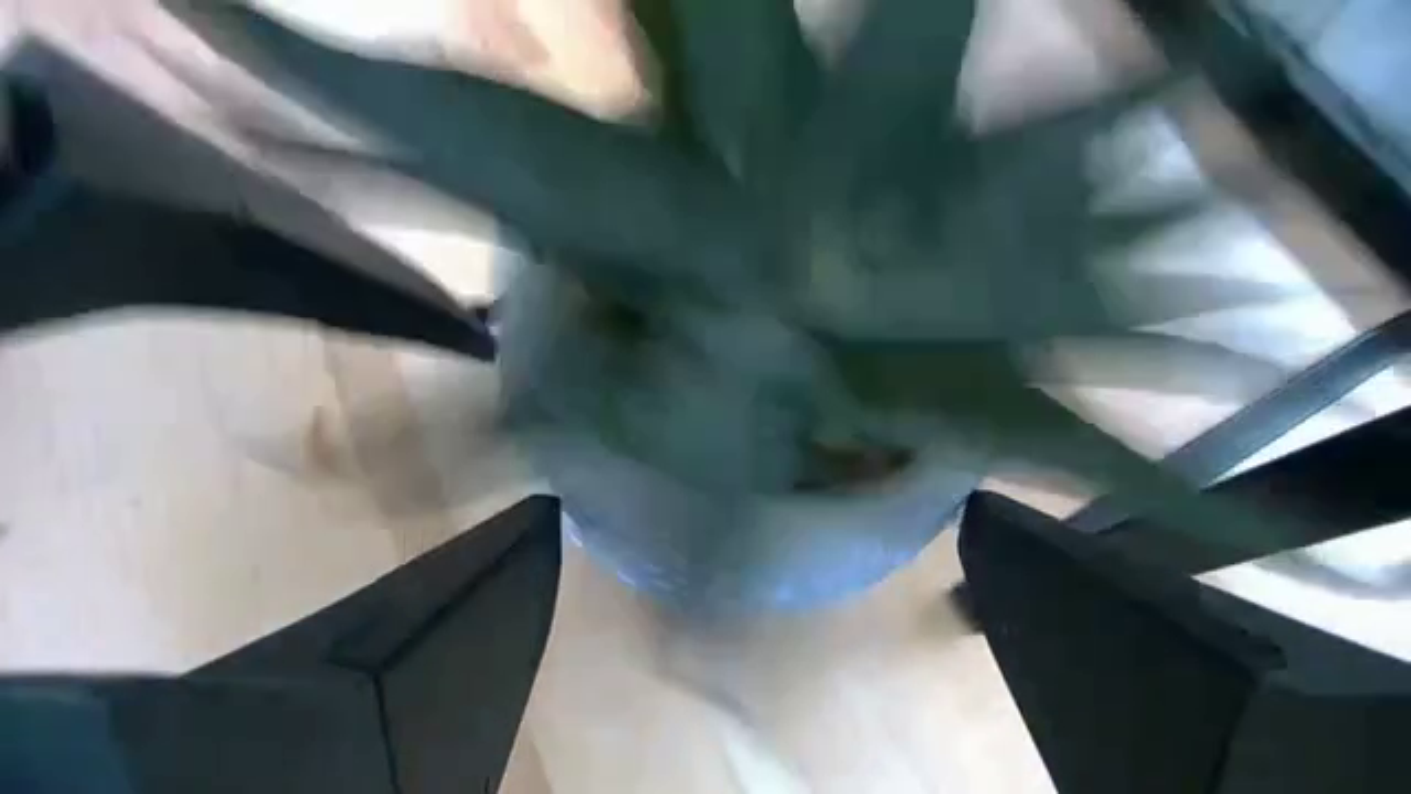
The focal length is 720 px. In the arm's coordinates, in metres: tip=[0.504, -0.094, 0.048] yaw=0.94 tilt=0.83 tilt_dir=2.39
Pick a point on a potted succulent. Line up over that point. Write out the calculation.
Potted succulent: pixel (816, 256)
Spot straight below the gripper: (770, 526)
Offset right in the picture ≈ 0.005 m
Offset up in the picture ≈ 0.037 m
Picture right, in the arm's axes = (cos(yaw), sin(yaw)) = (cos(0.94), sin(0.94)) = (0.590, 0.808)
Picture up, in the arm's axes = (-sin(yaw), cos(yaw)) = (-0.808, 0.590)
Move = offset right × picture right + offset up × picture up = 0.005 × (0.590, 0.808) + 0.037 × (-0.808, 0.590) = (-0.027, 0.026) m
New position = tip + move = (0.504, -0.094) + (-0.027, 0.026) = (0.477, -0.068) m
Distance to move = √((-0.027)² + 0.026²) = 0.037 m
Lined up to begin with (within 0.02 m)? 0.037 ≥ 0.02, so no
